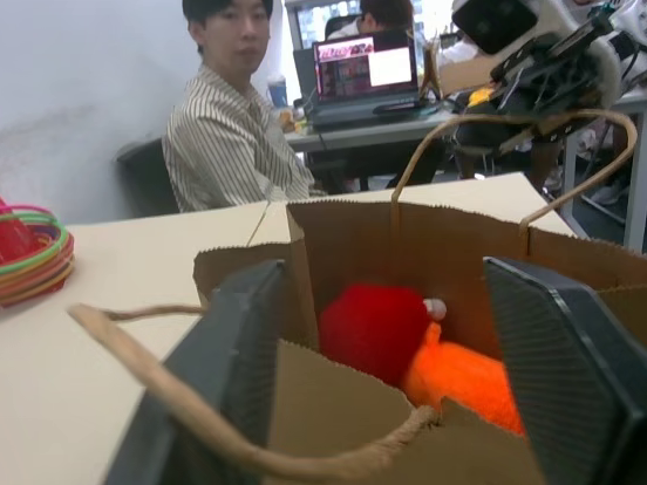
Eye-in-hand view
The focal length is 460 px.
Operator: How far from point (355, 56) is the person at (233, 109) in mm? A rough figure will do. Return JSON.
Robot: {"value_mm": 454}
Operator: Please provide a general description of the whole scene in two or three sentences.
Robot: An open brown paper bag with looped handles stands at a pale table between two dark gripper fingers, with a fuzzy red item and a fuzzy orange item inside it. A person in a striped shirt sits on the far side of the table, and a stack of colourful rimmed items is at the left edge. Behind them are a desk with an open laptop, other people and part of a robotic arm.
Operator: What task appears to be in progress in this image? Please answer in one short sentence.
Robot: The gripper appears to be handling soft items in a paper bag, though whether it is packing or unpacking them is unclear.
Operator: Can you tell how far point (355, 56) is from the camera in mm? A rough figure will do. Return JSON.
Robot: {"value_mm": 1219}
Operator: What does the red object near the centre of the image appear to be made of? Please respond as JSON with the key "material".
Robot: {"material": "soft, fuzzy fabric"}
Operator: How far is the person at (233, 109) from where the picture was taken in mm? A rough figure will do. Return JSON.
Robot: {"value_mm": 930}
